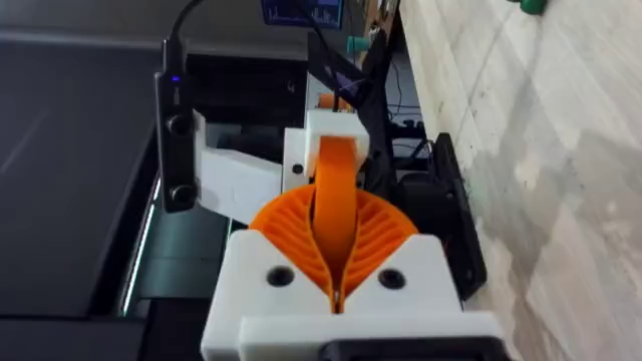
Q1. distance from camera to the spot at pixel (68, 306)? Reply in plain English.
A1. 6.2 ft.

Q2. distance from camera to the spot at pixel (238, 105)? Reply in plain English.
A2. 9.2 ft.

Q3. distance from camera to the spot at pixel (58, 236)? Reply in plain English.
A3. 6.8 ft.

